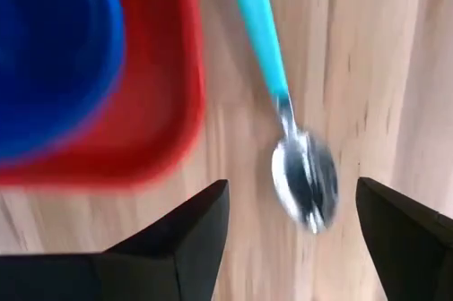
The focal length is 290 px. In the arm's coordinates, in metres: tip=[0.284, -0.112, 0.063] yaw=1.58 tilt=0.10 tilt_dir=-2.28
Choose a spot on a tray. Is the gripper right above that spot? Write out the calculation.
Tray: at (130, 147)
Spot straight below the gripper: (289, 137)
Offset right in the image ≈ -0.099 m
Offset up in the image ≈ -0.008 m
Image right, in the arm's axes = (cos(yaw), sin(yaw)) = (cos(1.58), sin(1.58)) = (-0.009, 1.000)
Image up, in the arm's axes = (-sin(yaw), cos(yaw)) = (-1.000, -0.009)
Move = offset right * image right + offset up * image up = -0.099 * (-0.009, 1.000) + (-0.008) * (-1.000, -0.009) = (0.009, -0.099) m
New position = tip + move = (0.284, -0.112) + (0.009, -0.099) = (0.293, -0.211) m
Length of the move = sqrt(0.009^2 + (-0.099)^2) = 0.099 m
Lined up (within 0.02 m)? 0.099 >= 0.02, so no
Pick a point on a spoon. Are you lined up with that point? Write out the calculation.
Spoon: at (304, 174)
Spot straight below the gripper: (289, 137)
Offset right in the image ≈ 0.010 m
Offset up in the image ≈ -0.023 m
Image right, in the arm's axes = (cos(yaw), sin(yaw)) = (cos(1.58), sin(1.58)) = (-0.009, 1.000)
Image up, in the arm's axes = (-sin(yaw), cos(yaw)) = (-1.000, -0.009)
Move = offset right * image right + offset up * image up = 0.010 * (-0.009, 1.000) + (-0.023) * (-1.000, -0.009) = (0.023, 0.010) m
New position = tip + move = (0.284, -0.112) + (0.023, 0.010) = (0.307, -0.102) m
Length of the move = sqrt(0.023^2 + 0.010^2) = 0.025 m
Lined up (within 0.02 m)? 0.025 >= 0.02, so no
